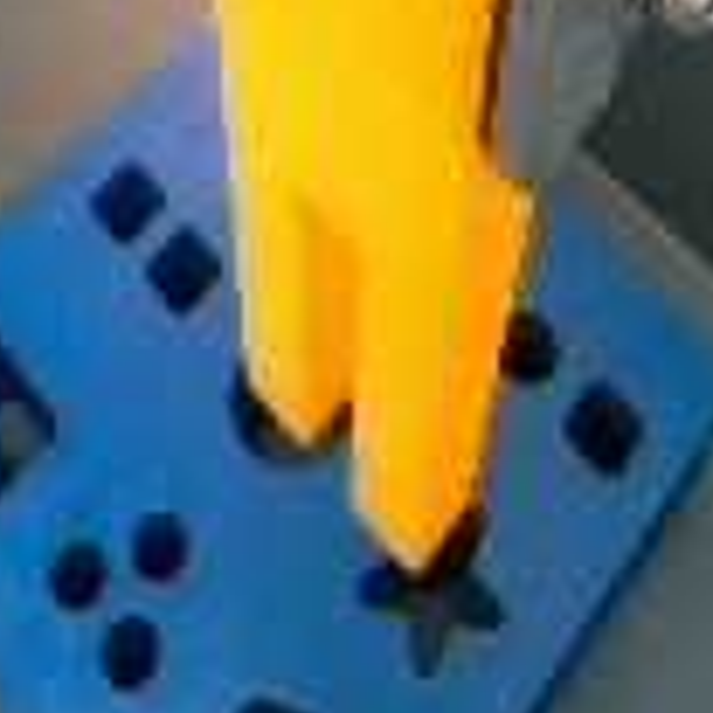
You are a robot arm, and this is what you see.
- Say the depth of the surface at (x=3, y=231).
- About 387mm.
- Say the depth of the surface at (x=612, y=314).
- About 377mm.
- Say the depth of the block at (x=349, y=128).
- About 155mm.
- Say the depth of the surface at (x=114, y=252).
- About 385mm.
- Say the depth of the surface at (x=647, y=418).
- About 363mm.
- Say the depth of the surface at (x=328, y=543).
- About 346mm.
